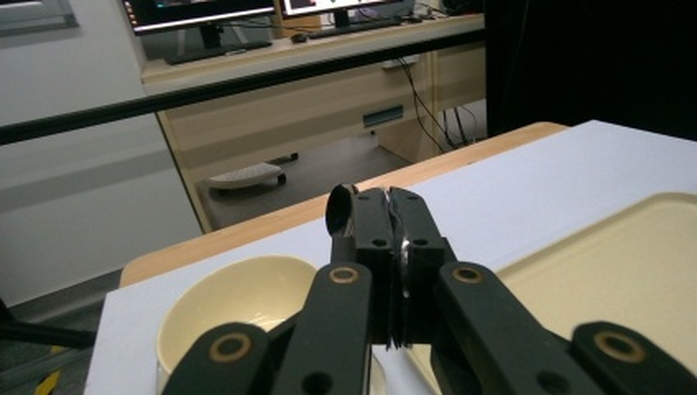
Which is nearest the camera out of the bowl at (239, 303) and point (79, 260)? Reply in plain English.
the bowl at (239, 303)
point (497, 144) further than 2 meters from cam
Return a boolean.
false
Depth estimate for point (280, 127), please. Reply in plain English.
It's about 1.45 meters away.
